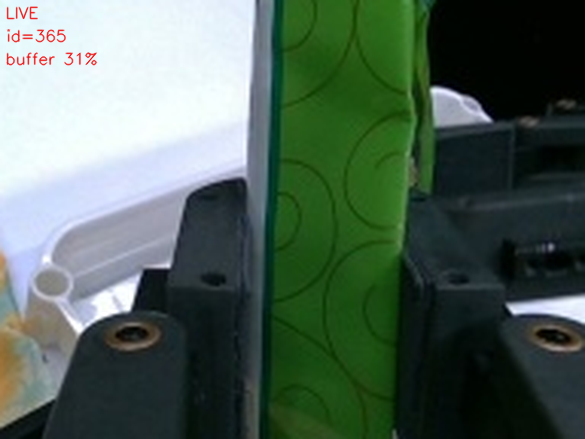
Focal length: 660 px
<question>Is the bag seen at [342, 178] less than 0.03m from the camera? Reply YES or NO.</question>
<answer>NO.</answer>
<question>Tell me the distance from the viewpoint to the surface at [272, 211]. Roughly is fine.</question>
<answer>0.09m.</answer>
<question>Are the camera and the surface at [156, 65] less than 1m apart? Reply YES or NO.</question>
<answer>YES.</answer>
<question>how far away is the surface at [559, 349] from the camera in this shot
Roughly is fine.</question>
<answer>0.07m.</answer>
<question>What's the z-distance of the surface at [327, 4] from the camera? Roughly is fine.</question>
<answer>0.08m.</answer>
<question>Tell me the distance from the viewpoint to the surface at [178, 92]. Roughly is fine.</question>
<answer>0.41m.</answer>
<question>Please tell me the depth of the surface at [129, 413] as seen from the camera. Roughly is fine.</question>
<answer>0.06m.</answer>
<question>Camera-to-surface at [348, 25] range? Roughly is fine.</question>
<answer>0.08m.</answer>
